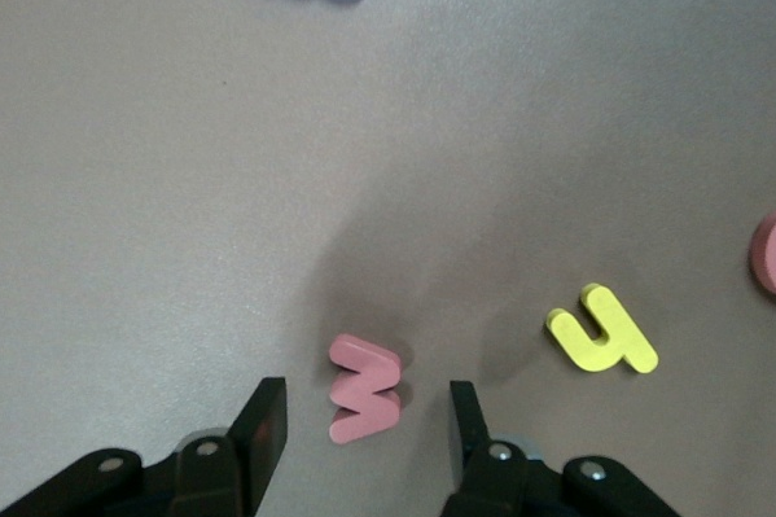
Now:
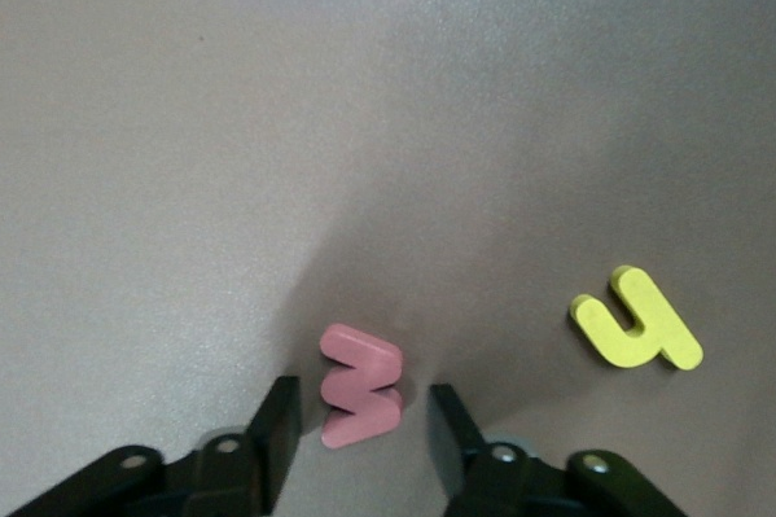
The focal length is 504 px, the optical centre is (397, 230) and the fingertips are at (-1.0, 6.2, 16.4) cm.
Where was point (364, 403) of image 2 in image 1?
[367, 404]
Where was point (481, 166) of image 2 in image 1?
[470, 197]
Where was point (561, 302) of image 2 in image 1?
[538, 315]
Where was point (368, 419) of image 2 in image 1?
[371, 417]
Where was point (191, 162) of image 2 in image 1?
[213, 190]
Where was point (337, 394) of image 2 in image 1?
[344, 396]
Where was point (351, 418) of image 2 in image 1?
[356, 417]
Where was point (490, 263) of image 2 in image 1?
[477, 281]
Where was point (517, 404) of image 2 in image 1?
[501, 404]
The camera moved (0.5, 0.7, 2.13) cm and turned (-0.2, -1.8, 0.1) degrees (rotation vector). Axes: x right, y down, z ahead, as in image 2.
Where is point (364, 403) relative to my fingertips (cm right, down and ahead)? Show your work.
Same point in image 1: (367, 404)
Lens distortion: small
With the camera's turn undone = (367, 404) rotated by (0.2, 1.8, -0.1) degrees = (383, 402)
Disparity in x = 383 − 364 = 19 px
Pixels from centre = 383 − 397 = -14 px
Depth = (focal length × move right − pixels from centre × move ahead) / disparity = (504 × 0.5 − (-14) × 2.13) / 19 = (252 − (-29.82)) / 19 = 281.82 / 19 = 14.8 cm
Right of the camera = (x − centre x) × depth / focal length = (364 − 397) × 14.8 / 504 = -1.0 cm
Down from the camera = (y − centre y) × depth / focal length = (403 − 230) × 14.8 / 504 = 5.1 cm
From the fingertips = (right, down, depth) − fingertips = (-1.0, 5.1, 14.8) − (-1.0, 6.2, 16.4) = (0.0, -1.1, -1.6) cm
Between the fingers? maybe
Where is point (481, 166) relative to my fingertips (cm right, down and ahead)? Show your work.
Same point in image 1: (470, 197)
Lens distortion: small
With the camera's turn undone = (470, 197) rotated by (0.2, 1.8, -0.1) degrees = (486, 195)
Disparity in y = 195 − 166 = 29 px
Pixels from centre = 195 − 230 = -35 px
Depth = (focal length × move down − pixels from centre × move ahead) / disparity = (504 × 0.7 − (-35) × 2.13) / 29 = (352.8 − (-74.55)) / 29 = 427.35 / 29 = 14.7 cm
Right of the camera = (x − centre x) × depth / focal length = (481 − 397) × 14.7 / 504 = 2.4 cm
Down from the camera = (y − centre y) × depth / focal length = (166 − 230) × 14.7 / 504 = -1.9 cm
From the fingertips = (right, down, depth) − fingertips = (2.4, -1.9, 14.7) − (-1.0, 6.2, 16.4) = (3.4, -8.1, -1.7) cm
Between the fingers? no
